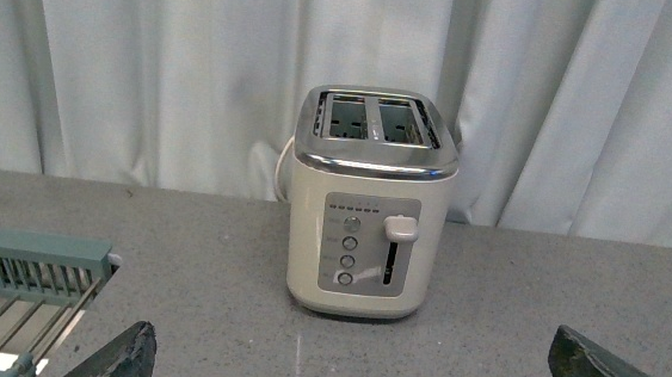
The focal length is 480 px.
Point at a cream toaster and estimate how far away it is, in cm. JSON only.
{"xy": [374, 167], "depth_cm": 39.8}
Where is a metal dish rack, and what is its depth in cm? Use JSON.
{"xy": [16, 291], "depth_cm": 59.5}
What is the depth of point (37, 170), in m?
0.737
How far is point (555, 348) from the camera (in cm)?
9.6
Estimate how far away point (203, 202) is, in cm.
69.2
